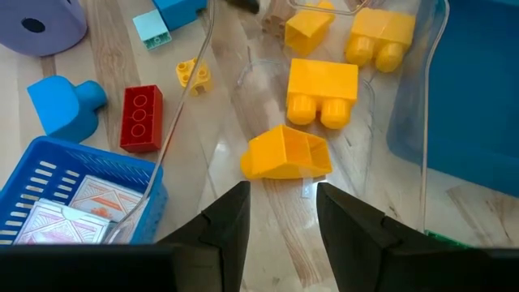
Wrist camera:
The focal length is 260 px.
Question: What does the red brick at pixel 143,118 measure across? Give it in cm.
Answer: approximately 3.7 cm

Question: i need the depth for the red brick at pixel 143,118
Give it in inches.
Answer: approximately 10.0 in

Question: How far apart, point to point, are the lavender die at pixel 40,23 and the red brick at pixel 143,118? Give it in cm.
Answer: approximately 15.8 cm

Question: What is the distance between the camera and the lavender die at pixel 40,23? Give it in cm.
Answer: approximately 27.7 cm

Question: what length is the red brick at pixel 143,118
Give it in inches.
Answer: approximately 2.7 in

